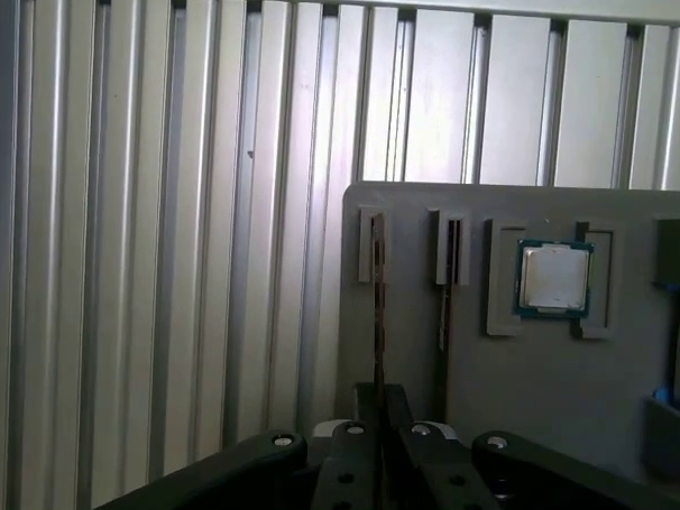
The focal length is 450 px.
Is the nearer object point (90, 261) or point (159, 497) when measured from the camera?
point (159, 497)

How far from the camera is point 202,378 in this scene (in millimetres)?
239

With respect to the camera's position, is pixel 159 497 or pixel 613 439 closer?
pixel 159 497

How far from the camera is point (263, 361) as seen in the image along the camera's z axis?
23.7 centimetres

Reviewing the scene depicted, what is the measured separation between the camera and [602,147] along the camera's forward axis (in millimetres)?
227

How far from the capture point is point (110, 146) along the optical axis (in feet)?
0.773

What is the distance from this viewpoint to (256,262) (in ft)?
0.771

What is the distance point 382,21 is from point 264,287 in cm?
15.1

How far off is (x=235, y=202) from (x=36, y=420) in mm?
164

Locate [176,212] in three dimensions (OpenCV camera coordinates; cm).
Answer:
(-8.6, -2.3, 23.6)

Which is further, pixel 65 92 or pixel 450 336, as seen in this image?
pixel 65 92

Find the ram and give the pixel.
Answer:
(376,300)

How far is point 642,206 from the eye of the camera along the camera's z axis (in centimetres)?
22.0

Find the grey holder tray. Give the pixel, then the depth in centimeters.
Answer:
[413, 233], 22.4 centimeters

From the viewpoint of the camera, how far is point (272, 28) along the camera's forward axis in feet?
0.757

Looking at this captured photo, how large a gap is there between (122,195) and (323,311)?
123mm

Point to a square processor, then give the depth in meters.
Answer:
(554,279), 0.212 meters

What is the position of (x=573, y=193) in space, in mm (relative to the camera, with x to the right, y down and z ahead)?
(118, -31, 222)

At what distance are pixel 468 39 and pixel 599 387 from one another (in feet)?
0.631

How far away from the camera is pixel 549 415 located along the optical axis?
22.6 cm
